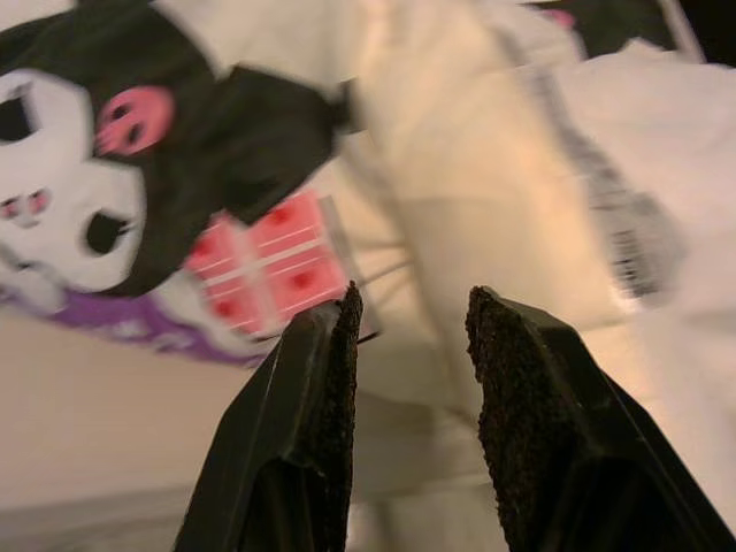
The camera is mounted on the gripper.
Please compare the surface at <102, 153> and the surface at <593, 373> and say which is nearer to the camera.
A: the surface at <102, 153>
B: the surface at <593, 373>
B
Tell me if the surface at <521, 260> is farther away than the surface at <124, 86>.
A: Yes
B: No
B
So how far away from us is the surface at <405, 47> in this picture?
A: 9 centimeters
B: 18 centimeters
B
how far apart the surface at <100, 261> and the surface at <124, 86>
A: 5 centimeters
B: 8 centimeters
B
